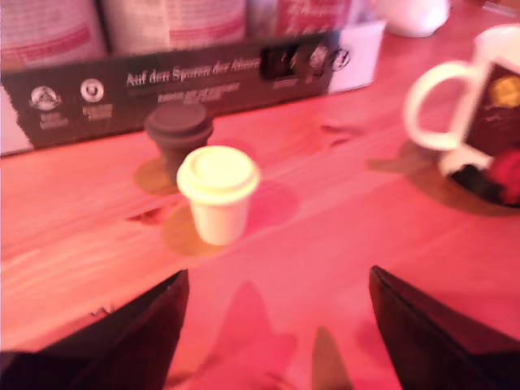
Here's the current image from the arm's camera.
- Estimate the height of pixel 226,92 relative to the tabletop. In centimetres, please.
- It's 2.0 centimeters up.
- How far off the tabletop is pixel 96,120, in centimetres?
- Its height is 1.6 centimeters.
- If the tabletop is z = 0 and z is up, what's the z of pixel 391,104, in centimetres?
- Its height is 0.0 centimeters.
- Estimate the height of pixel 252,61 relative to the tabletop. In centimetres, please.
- It's 4.0 centimeters up.
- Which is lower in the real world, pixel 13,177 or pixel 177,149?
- Pixel 13,177 is lower.
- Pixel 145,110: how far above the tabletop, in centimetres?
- It's 1.7 centimeters up.
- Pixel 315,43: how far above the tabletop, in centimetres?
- It's 4.6 centimeters up.
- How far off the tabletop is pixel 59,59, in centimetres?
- Its height is 5.4 centimeters.
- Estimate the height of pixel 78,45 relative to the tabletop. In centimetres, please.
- It's 5.9 centimeters up.
